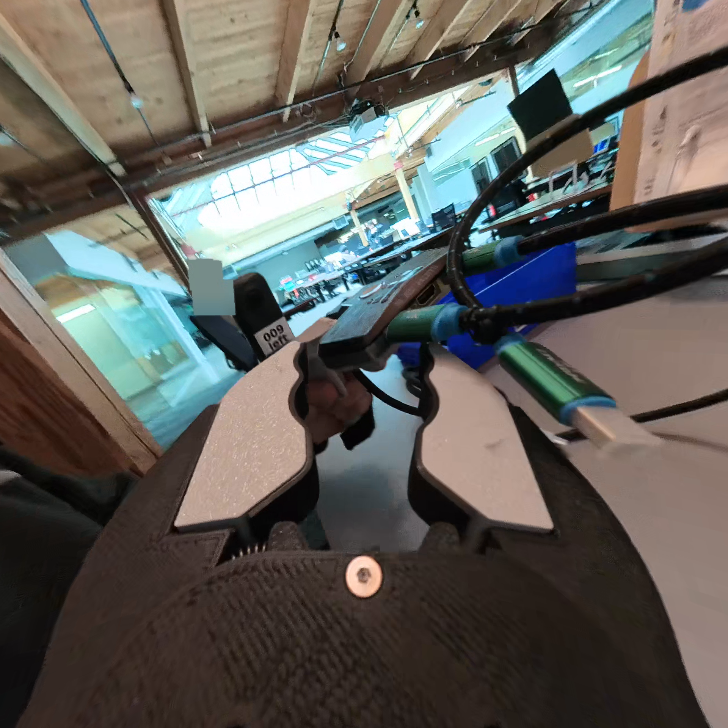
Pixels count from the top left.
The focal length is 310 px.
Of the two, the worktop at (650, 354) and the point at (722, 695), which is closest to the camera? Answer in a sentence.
I'd say the point at (722, 695).
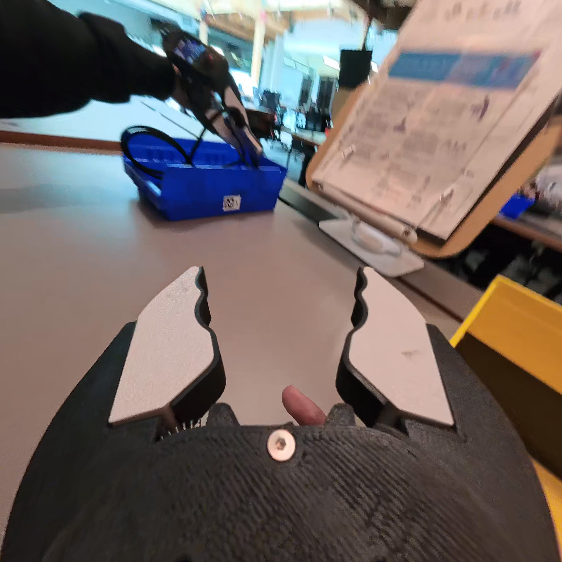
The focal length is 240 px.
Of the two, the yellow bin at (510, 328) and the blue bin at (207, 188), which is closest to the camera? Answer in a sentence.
I'd say the yellow bin.
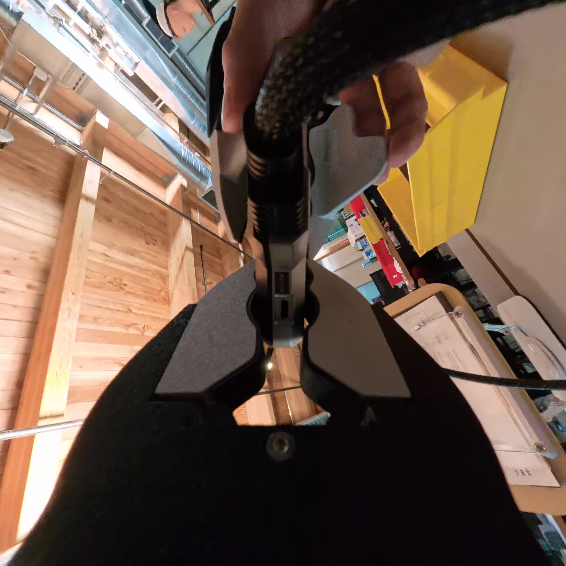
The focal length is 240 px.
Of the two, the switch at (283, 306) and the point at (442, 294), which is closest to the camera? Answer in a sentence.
I'd say the switch at (283, 306).
